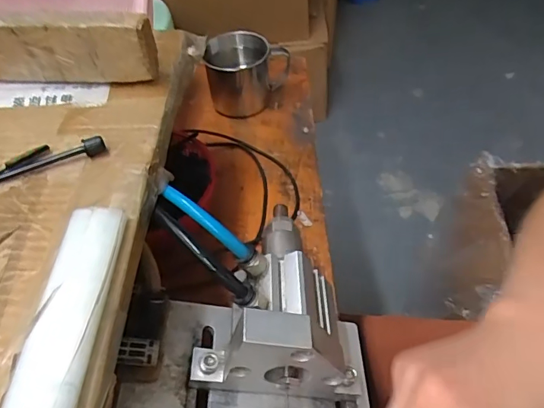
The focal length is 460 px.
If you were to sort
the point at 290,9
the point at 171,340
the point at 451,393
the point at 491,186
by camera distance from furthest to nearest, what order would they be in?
the point at 290,9 > the point at 491,186 > the point at 171,340 > the point at 451,393

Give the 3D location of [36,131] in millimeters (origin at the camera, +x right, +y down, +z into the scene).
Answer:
(-150, -46, 291)

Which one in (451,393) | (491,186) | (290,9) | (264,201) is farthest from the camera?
(290,9)

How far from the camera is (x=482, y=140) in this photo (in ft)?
6.370

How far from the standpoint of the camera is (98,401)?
0.186m

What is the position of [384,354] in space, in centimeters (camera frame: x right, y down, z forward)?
(12.5, 16.8, 51.2)

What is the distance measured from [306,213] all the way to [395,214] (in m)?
1.019

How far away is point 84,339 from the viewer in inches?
7.43

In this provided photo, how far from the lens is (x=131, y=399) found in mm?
263

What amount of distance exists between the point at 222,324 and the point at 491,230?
58.0cm

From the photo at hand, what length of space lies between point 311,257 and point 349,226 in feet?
3.080

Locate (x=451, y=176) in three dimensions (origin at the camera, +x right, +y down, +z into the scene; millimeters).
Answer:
(770, -118, 1971)

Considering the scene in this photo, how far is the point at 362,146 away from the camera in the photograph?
1623 mm

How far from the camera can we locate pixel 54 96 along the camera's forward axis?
0.314 m

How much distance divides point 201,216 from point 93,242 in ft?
0.216

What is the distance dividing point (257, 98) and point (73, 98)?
0.847ft

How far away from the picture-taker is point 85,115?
30.1cm

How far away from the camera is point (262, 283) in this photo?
275mm

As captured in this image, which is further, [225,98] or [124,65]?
[225,98]

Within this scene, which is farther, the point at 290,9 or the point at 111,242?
the point at 290,9

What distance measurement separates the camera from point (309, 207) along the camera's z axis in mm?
433

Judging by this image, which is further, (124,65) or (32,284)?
(124,65)

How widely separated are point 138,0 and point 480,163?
62.5cm
